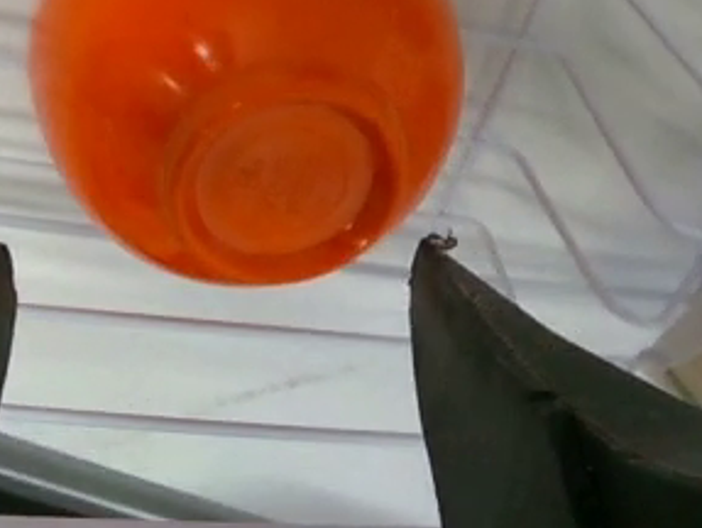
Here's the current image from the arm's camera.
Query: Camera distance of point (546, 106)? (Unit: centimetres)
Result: Maybe 31.2 cm.
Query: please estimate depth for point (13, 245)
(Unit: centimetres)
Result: About 29.2 cm.
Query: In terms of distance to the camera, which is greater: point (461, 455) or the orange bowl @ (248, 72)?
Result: The orange bowl @ (248, 72) is farther.
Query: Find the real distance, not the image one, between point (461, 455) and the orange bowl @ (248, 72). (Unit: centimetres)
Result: About 10.0 cm, straight-line.
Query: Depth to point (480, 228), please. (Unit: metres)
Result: It's roughly 0.334 m from the lens.
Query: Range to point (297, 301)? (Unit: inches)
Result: Roughly 13.3 in from the viewpoint.
